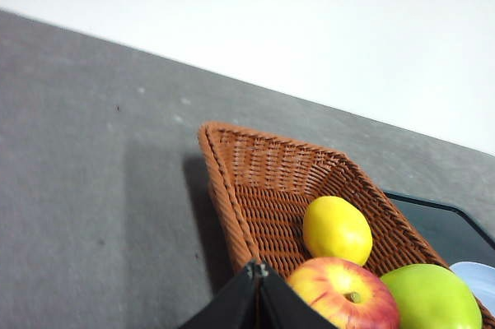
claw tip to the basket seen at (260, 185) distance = 11.9 inches
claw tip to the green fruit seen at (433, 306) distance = 6.5 inches
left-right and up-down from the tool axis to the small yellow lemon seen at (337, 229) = 2.6 inches right and 2.5 inches down
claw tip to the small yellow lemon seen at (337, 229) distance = 8.0 inches
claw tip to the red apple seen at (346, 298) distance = 4.6 inches
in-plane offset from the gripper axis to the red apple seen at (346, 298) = 2.0 inches right and 2.5 inches down
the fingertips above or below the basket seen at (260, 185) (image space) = below
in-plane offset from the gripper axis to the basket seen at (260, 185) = 0.1 inches right and 2.5 inches down
